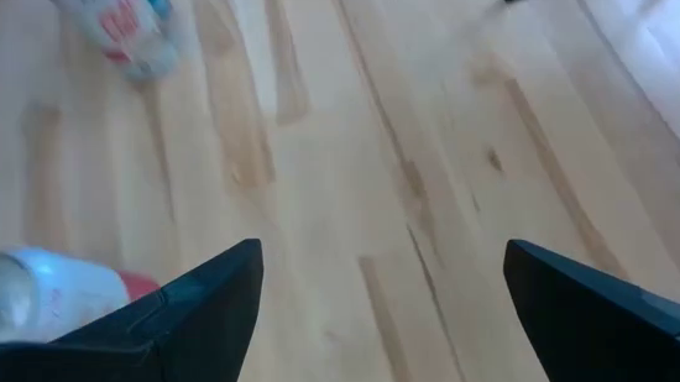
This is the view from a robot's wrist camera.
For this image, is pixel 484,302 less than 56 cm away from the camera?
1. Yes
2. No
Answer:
1
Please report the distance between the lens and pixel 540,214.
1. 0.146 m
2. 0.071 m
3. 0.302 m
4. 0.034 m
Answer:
3
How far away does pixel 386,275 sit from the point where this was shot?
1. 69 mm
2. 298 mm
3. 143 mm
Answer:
2
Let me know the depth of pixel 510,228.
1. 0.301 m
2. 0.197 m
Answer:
1
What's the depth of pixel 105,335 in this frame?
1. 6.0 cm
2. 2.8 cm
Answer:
1
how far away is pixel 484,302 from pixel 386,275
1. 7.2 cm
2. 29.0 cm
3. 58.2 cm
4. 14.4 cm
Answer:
1
